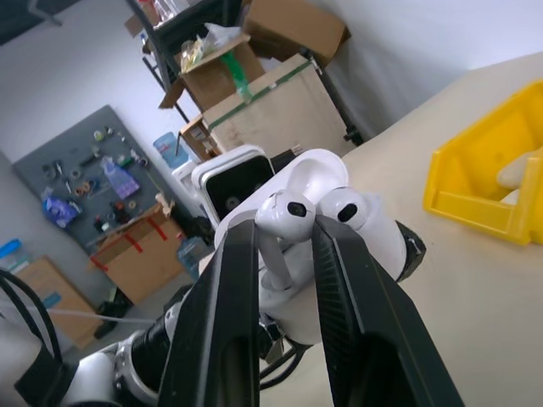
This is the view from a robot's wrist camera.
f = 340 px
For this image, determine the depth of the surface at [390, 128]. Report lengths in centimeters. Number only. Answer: 89.1
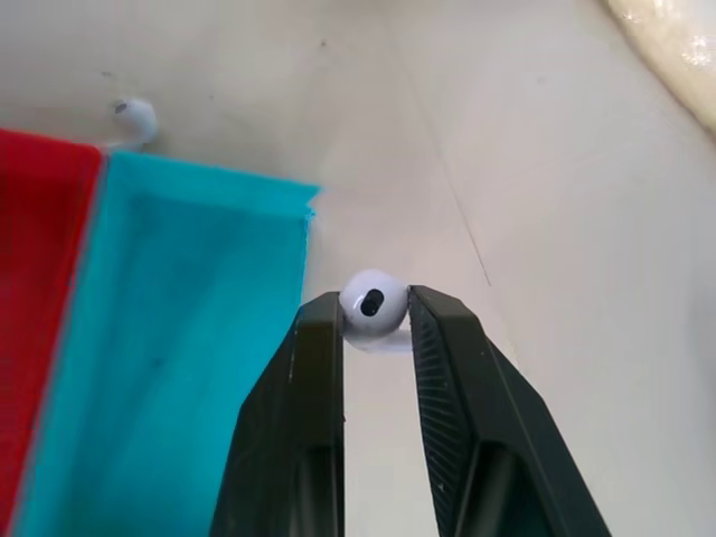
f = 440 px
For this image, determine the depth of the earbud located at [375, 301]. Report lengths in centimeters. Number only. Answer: 10.0
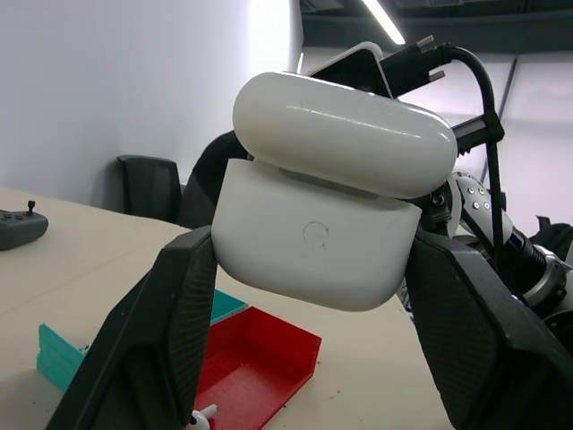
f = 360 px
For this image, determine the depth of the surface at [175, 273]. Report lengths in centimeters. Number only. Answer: 7.2
